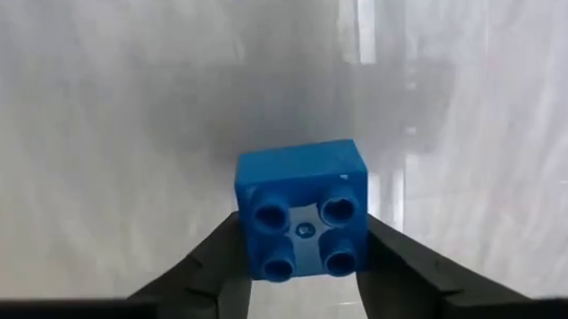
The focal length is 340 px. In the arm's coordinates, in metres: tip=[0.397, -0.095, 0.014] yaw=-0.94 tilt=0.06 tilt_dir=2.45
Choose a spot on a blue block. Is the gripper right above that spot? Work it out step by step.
Blue block: at (300, 184)
Going straight down, the gripper lands at: (299, 235)
Gap right in the picture ~ -0.002 m
Gap up in the picture ~ 0.026 m
Picture right, in the arm's axes = (cos(yaw), sin(yaw)) = (cos(-0.94), sin(-0.94)) = (0.590, -0.808)
Picture up, in the arm's axes = (-sin(yaw), cos(yaw)) = (0.808, 0.590)
Move = gap right * picture right + gap up * picture up = -0.002 * (0.590, -0.808) + 0.026 * (0.808, 0.590) = (0.020, 0.017) m
Goal = tip + move = (0.397, -0.095) + (0.020, 0.017) = (0.417, -0.078) m
Length of the move = sqrt(0.020**2 + 0.017**2) = 0.026 m
Lined up (within 0.02 m)? 0.026 >= 0.02, so no
